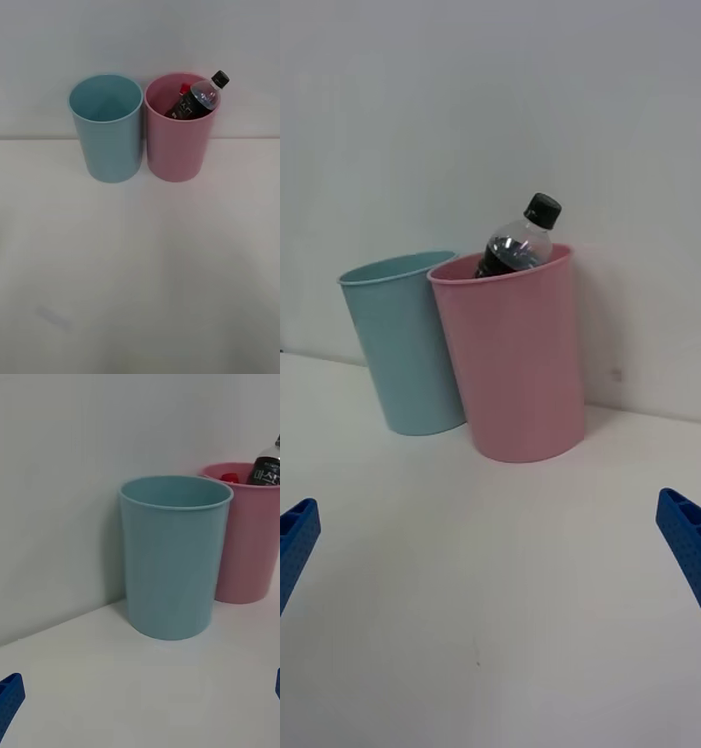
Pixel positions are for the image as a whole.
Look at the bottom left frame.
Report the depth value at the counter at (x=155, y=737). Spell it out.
thirty-eight centimetres
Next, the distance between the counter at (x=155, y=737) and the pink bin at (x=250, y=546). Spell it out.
thirty-four centimetres
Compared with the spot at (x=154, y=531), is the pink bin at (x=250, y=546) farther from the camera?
yes
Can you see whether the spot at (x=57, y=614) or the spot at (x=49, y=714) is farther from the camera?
the spot at (x=57, y=614)
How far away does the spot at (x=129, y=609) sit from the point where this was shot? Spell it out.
fifty-six centimetres
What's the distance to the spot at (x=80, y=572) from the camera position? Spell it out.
fifty-six centimetres
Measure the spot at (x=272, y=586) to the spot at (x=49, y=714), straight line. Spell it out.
forty-eight centimetres
